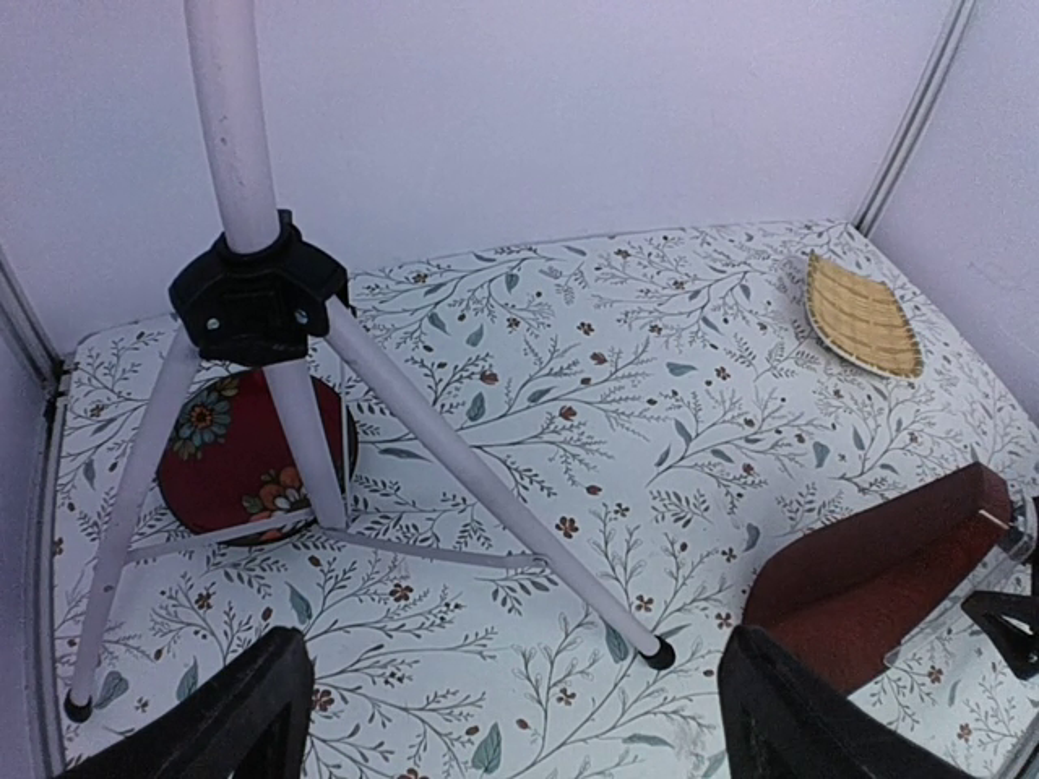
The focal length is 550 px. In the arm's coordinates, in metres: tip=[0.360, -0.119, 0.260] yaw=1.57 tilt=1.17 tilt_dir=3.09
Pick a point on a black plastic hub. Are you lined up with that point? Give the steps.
Black plastic hub: at (250, 309)
Spot straight below the gripper: (460, 747)
Error right in the picture: about -0.085 m
Error up in the picture: about 0.105 m
Picture right, in the arm's axes = (cos(yaw), sin(yaw)) = (cos(1.57), sin(1.57)) = (0.001, 1.000)
Picture up, in the arm's axes = (-sin(yaw), cos(yaw)) = (-1.000, 0.001)
Move = error right * picture right + error up * picture up = -0.085 * (0.001, 1.000) + 0.105 * (-1.000, 0.001) = (-0.105, -0.085) m
New position = tip + move = (0.360, -0.119) + (-0.105, -0.085) = (0.255, -0.204) m
Length of the move = sqrt((-0.105)^2 + (-0.085)^2) = 0.135 m
Lined up (within 0.02 m)? 0.135 >= 0.02, so no
